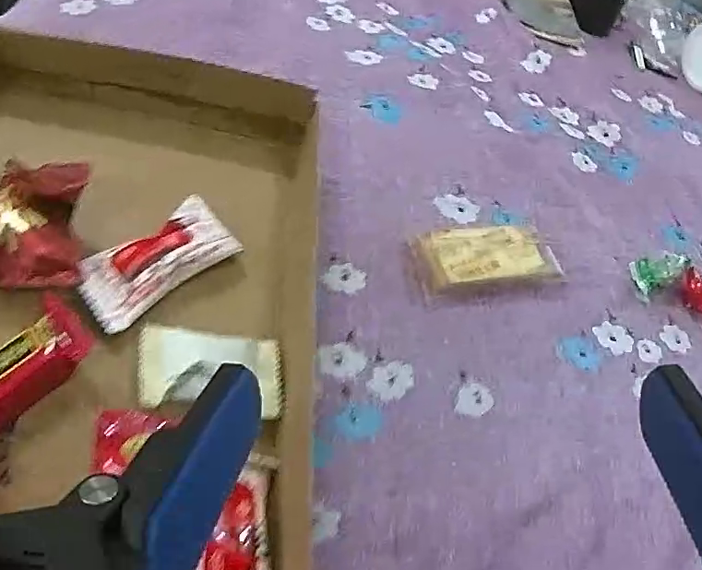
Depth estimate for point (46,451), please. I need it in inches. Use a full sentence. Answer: Point (46,451) is at a depth of 7.3 inches.
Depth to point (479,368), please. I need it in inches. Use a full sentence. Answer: Point (479,368) sits 10.4 inches from the camera.
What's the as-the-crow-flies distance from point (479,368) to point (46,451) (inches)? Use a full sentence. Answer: The straight-line distance between point (479,368) and point (46,451) is 7.7 inches.
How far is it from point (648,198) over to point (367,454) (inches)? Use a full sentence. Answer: A string stretched from point (648,198) to point (367,454) would measure 11.7 inches.
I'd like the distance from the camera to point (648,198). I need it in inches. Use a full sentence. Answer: In this image, the depth of point (648,198) is roughly 15.0 inches.
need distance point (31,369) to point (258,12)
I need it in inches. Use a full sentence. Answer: From point (31,369) to point (258,12) it is 12.8 inches.
